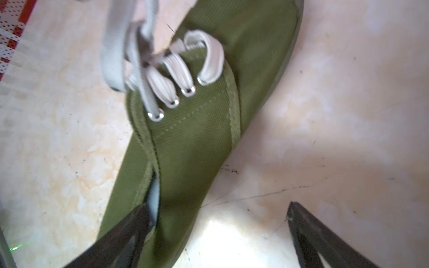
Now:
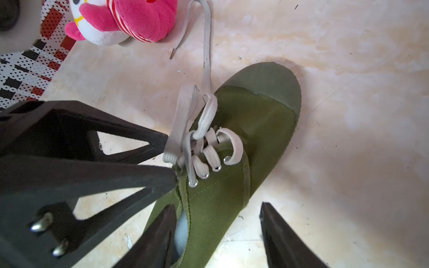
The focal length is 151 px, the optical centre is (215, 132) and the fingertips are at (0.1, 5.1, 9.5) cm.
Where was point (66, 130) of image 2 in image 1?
out of view
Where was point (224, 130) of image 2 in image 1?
[195, 32]
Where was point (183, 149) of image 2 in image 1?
[129, 56]
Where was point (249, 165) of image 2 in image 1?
[237, 88]
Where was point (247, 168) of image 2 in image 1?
[233, 90]
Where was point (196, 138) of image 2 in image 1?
[146, 33]
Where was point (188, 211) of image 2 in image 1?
[155, 157]
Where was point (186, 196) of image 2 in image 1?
[148, 135]
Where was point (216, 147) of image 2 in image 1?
[183, 56]
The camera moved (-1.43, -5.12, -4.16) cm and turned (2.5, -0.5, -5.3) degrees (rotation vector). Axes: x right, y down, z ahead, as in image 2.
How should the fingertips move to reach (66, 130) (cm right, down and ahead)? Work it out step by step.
Same point in image 1: out of view, so can't triangulate
Estimated depth ≈ 11.0 cm
Right of the camera ≈ -11.0 cm
Down from the camera ≈ -0.1 cm
From the fingertips = (right, down, depth) - fingertips = (-11.0, -0.1, 11.0) - (0.1, 5.1, 9.5) = (-11.1, -5.2, 1.5) cm
Between the fingers? no
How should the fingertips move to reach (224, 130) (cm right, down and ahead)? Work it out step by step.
Same point in image 1: (195, 32)
Lens distortion: small
Without the rotation = (195, 32) rotated by (-2.5, 0.5, 5.3) degrees = (206, 40)
Disparity in y = 40 - 130 = -90 px
Pixels from centre = 40 - 132 = -92 px
Depth = (focal length × move down - pixels from centre × move ahead) / disparity = (151 × (-5.12) - (-92) × (-4.16)) / (-90) = (-773.12 - 382.72) / (-90) = -1155.84 / (-90) = 12.8 cm
Right of the camera = (x - centre x) × depth / focal length = (224 - 215) × 12.8 / 151 = 0.8 cm
Down from the camera = (y - centre y) × depth / focal length = (130 - 132) × 12.8 / 151 = -0.2 cm
From the fingertips = (right, down, depth) - fingertips = (0.8, -0.2, 12.8) - (0.1, 5.1, 9.5) = (0.7, -5.3, 3.3) cm
Between the fingers? no
